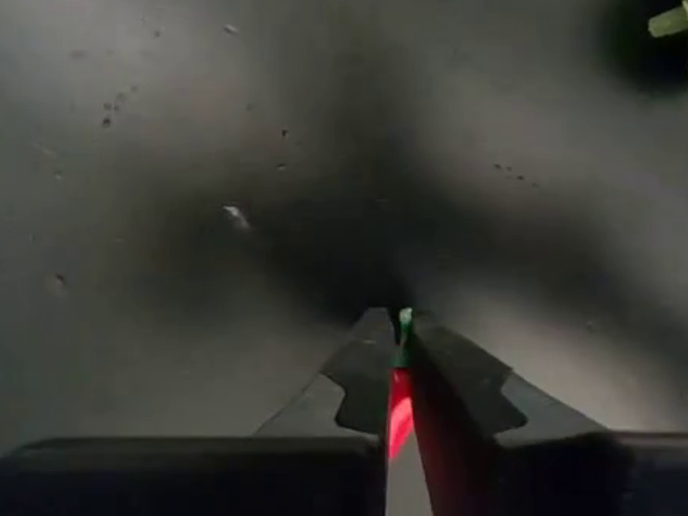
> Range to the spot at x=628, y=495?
0.035 m
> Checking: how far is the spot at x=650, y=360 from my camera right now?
0.113 m
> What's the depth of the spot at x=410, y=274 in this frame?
0.111 m
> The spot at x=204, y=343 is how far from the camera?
0.118 m
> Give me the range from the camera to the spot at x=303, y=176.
0.107 m
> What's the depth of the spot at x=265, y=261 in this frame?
0.112 m
